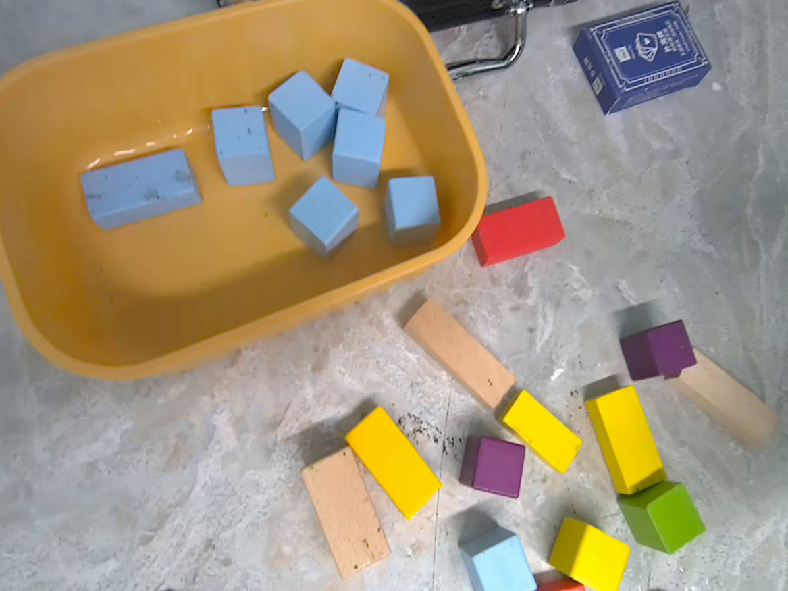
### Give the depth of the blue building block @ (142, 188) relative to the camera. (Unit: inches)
10.8 in

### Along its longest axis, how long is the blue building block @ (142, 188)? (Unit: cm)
6.1 cm

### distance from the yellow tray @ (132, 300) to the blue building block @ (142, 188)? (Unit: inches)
2.5 in

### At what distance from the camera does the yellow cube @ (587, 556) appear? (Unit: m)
0.265 m

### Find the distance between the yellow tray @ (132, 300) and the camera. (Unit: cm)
27.6 cm

